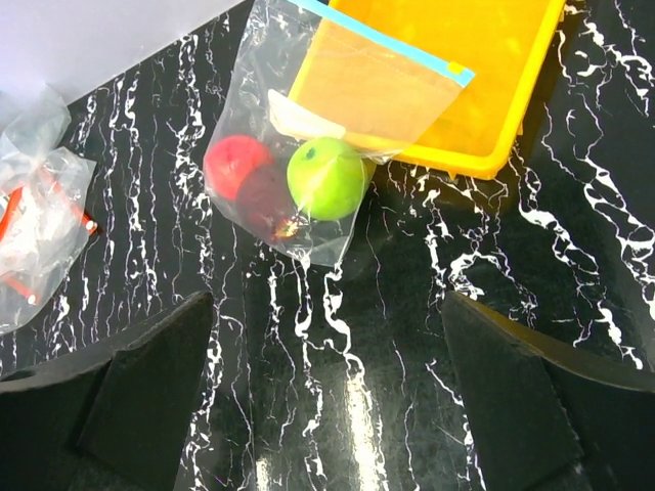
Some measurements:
Must the end effector translate rightward to align with the bag located at (x=306, y=124)? No.
Relative to the gripper, how far over to the left or right is the zipper located at (x=389, y=43)? Tell me briefly. Around 61 mm to the right.
how far ahead along the gripper direction is the zipper located at (x=389, y=43)
Tell me briefly. About 334 mm.
How far ahead of your fingertips is the bag located at (x=306, y=124), counting only the way the gripper faces? Tell me briefly. Roughly 298 mm ahead of the tips.
